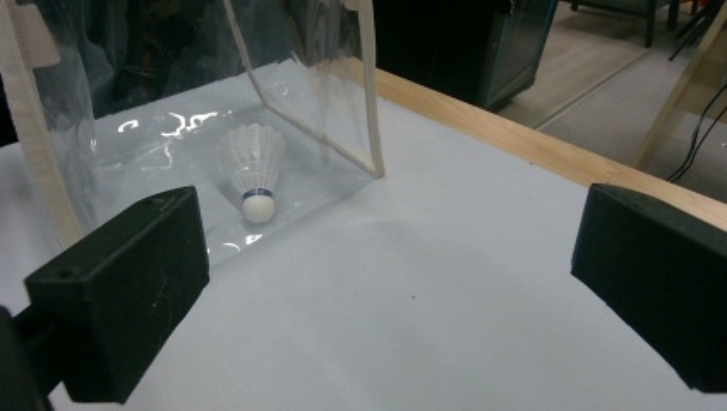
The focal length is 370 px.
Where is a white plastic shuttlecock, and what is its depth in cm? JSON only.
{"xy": [252, 146], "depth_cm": 31.4}
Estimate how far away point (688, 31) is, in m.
2.718
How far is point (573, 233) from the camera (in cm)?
29.8
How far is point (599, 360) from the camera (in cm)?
22.2
